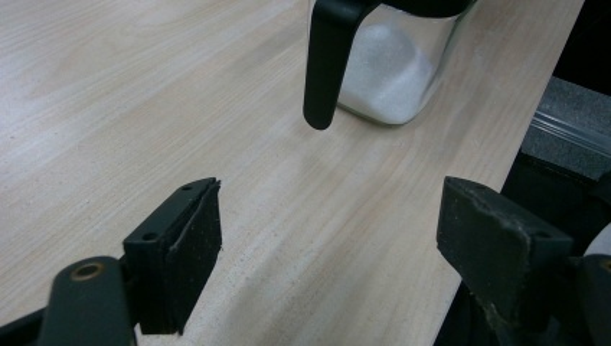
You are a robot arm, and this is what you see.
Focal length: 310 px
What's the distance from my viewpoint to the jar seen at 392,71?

15.6 cm from the camera.

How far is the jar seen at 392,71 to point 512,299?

Close to 11.9 cm.

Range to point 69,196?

It's about 14.7 cm away.

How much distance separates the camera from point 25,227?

Point 25,227 sits about 13.8 cm away.

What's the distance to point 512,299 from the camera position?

It's 6.6 cm away.

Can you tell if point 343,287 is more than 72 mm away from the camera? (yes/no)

yes

